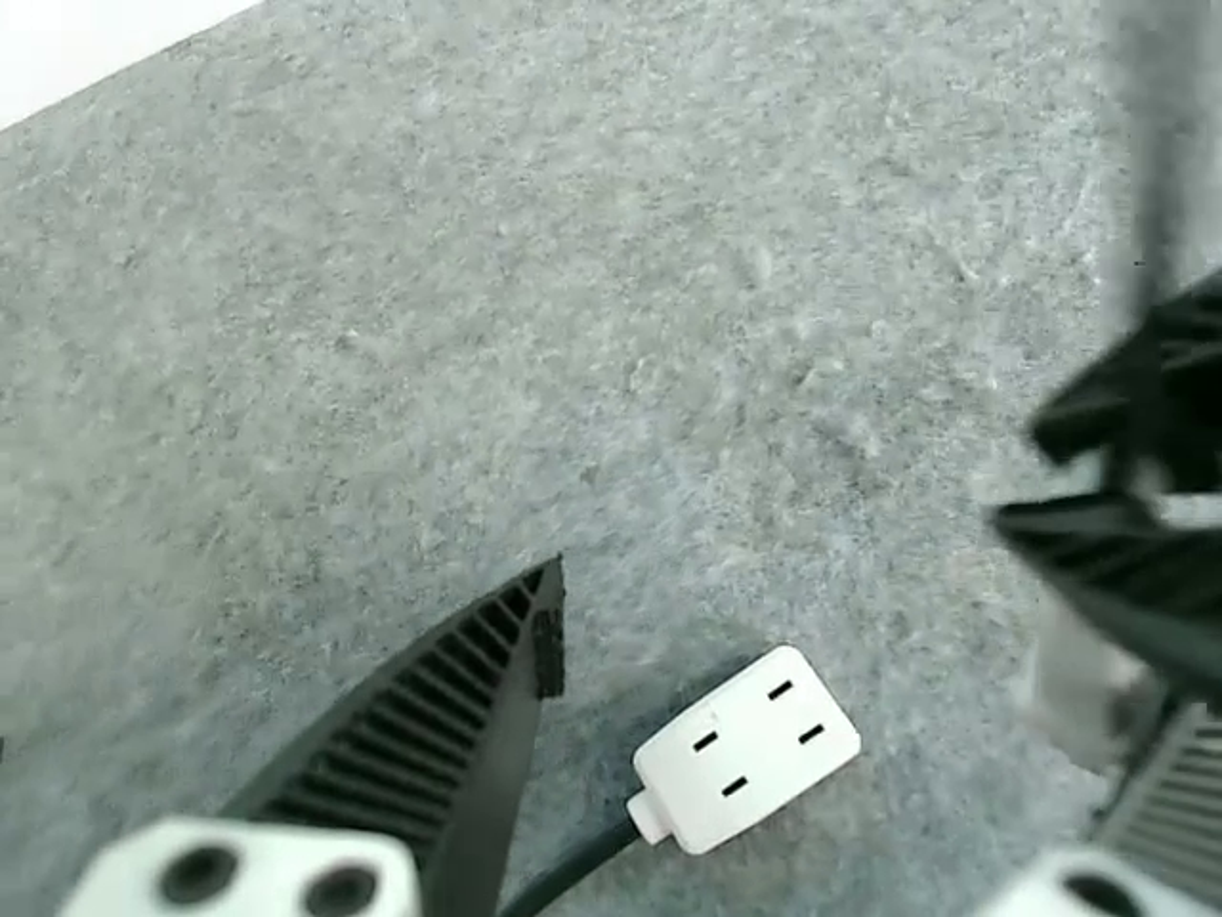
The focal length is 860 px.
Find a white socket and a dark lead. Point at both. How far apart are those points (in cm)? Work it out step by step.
White socket: at (747, 751), depth ≈ 20.1 cm
Dark lead: at (577, 868), depth ≈ 21.3 cm
Gap across the image ≈ 5.1 cm
Depth gap = 21.3 − 20.1 = 1.2 cm
Straight-line distance = √(gap across the image² + depth gap²) = √(5.1² + 1.2²) = 5.2 cm
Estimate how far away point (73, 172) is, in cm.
35.8
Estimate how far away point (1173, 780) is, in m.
0.080
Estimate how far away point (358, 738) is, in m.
0.092
